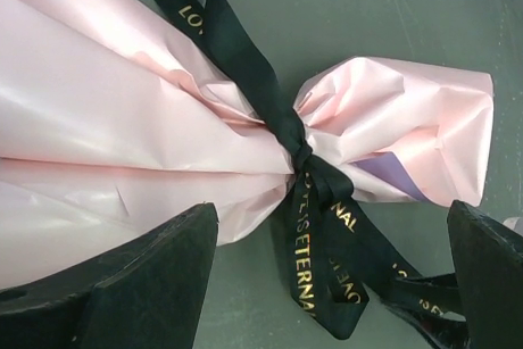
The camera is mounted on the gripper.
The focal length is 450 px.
(1) Would you need to slide right to line up with the pink paper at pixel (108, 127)? Write 1 for yes and 0 for no.
Solution: 0
(2) Determine the left-right offset of the black ribbon from the fingertips. Measure in m.
Solution: right by 0.004
(3) 0.1m forward along the gripper axis — would that still leave it short of the black ribbon? Write 1 for yes and 0 for no.
Solution: 0
(4) How far ahead of the fingertips is the pink paper, measured along the gripper's pointing direction? Measure in m. Leave out the unit.
Solution: 0.052
